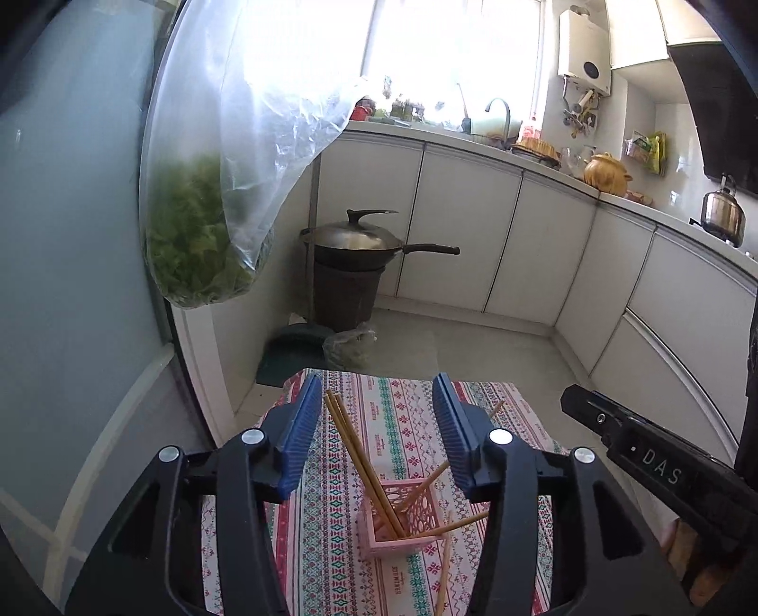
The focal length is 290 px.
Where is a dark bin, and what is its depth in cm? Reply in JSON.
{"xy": [343, 296], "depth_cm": 97.2}
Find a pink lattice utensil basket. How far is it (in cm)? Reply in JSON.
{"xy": [422, 516], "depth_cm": 27.3}
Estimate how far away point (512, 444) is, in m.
0.072
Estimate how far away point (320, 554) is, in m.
0.256
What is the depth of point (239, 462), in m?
0.065
